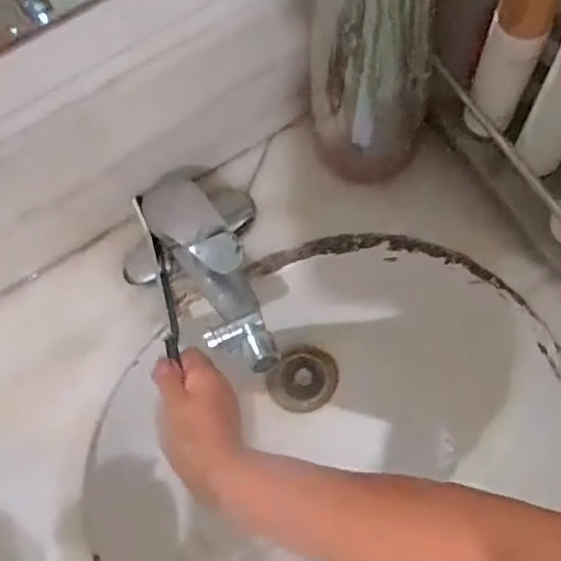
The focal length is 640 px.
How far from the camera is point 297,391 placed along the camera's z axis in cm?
68.7

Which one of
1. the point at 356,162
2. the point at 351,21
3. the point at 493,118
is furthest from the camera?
the point at 356,162

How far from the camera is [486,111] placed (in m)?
0.51

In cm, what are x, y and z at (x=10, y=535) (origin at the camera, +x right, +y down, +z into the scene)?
(-21.6, 20.4, 50.5)

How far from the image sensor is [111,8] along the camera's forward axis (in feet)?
1.37

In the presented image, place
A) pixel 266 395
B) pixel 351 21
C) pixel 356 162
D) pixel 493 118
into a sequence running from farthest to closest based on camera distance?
1. pixel 266 395
2. pixel 356 162
3. pixel 493 118
4. pixel 351 21

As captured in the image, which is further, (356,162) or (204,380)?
(356,162)

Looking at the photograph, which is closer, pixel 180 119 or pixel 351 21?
pixel 351 21

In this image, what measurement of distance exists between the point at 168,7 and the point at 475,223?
29.5 centimetres

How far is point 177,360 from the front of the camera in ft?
1.67

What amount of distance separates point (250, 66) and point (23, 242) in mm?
234

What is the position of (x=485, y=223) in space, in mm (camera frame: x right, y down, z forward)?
(177, -48, 548)

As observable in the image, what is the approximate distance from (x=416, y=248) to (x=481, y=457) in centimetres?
22.4

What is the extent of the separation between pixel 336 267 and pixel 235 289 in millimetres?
230

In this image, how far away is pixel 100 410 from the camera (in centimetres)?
54.7

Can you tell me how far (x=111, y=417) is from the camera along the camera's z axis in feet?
1.93

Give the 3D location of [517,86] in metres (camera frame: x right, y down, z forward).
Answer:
(0.176, -0.142, 0.479)

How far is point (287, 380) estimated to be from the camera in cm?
68.9

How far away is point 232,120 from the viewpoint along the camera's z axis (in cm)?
56.5

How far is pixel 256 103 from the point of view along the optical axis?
559mm

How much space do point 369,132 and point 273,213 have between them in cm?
10.9

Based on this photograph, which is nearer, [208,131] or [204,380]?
[204,380]

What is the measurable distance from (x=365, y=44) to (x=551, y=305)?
0.836ft
